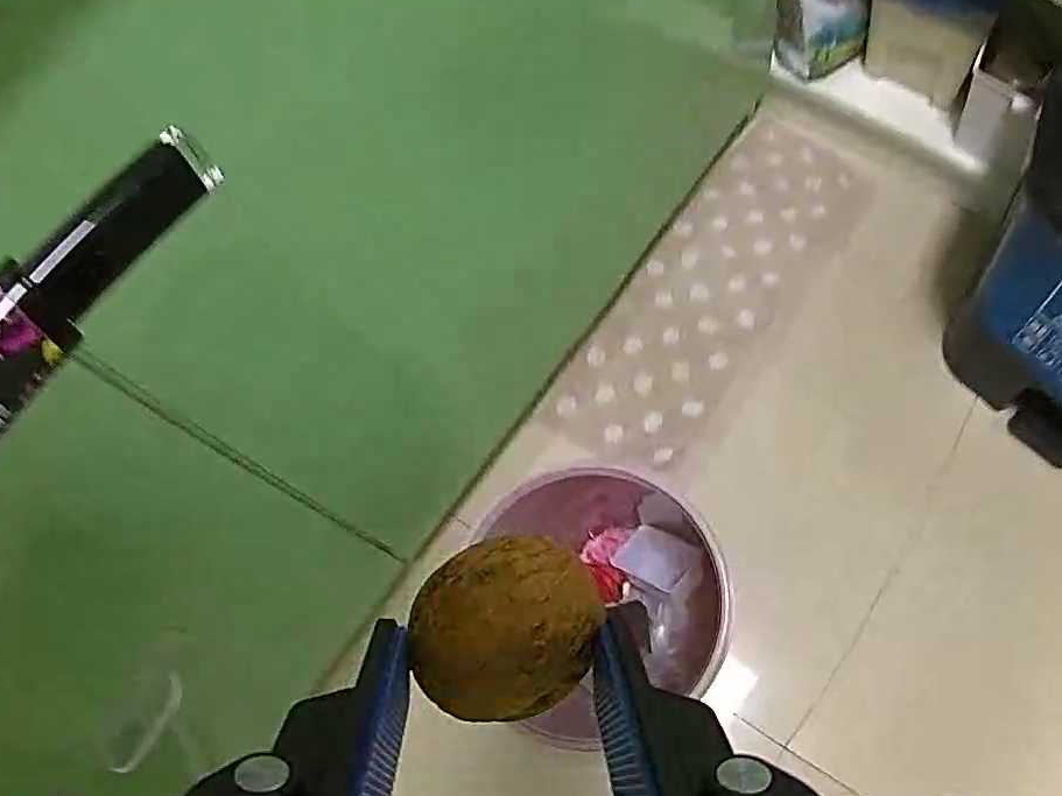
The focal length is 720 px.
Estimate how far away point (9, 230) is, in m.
0.224
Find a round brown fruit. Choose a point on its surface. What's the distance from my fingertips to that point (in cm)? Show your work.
Where the fingertips would meet: pixel (501, 664), depth ≈ 12.9 cm
Round brown fruit: pixel (505, 622), depth ≈ 11.3 cm
Forward = object depth − fingertip depth = 11.3 − 12.9 = -1.6 cm
Right of the fingertips ≈ 0.0 cm
Down from the fingertips ≈ -1.1 cm
Total distance = √(forward² + right² + down²) = √((-1.6)² + 0.0² + (-1.1)²) = 1.9 cm
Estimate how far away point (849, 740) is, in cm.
67.7
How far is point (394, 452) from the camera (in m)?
0.616
